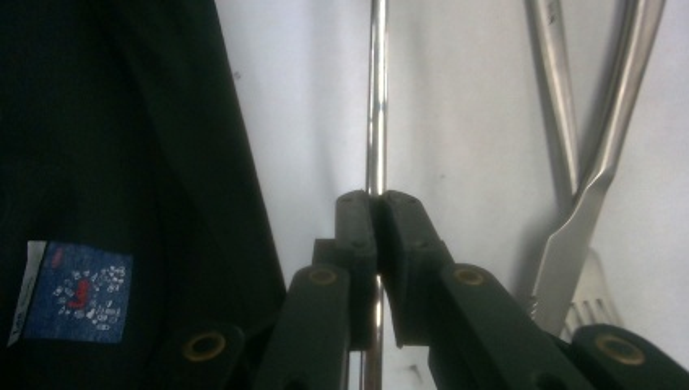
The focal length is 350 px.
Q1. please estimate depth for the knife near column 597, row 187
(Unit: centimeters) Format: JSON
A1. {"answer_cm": 14.6}

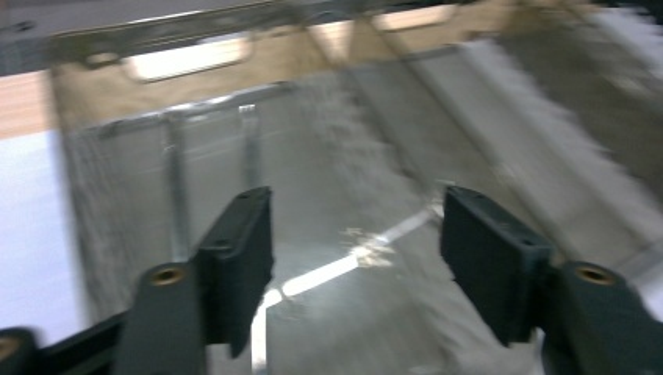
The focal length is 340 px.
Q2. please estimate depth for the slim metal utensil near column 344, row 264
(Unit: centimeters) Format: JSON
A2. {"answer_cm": 22.0}

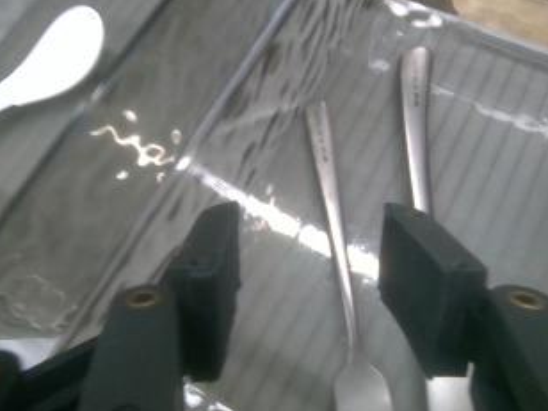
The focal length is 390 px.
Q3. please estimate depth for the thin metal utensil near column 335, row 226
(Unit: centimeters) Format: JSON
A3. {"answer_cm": 18.8}

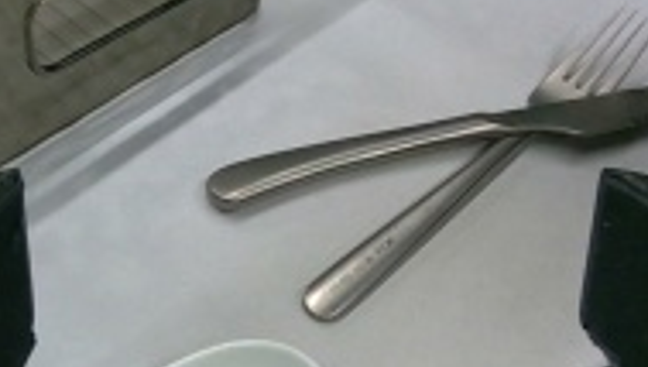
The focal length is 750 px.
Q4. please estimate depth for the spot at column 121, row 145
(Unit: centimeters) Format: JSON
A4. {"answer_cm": 25.2}

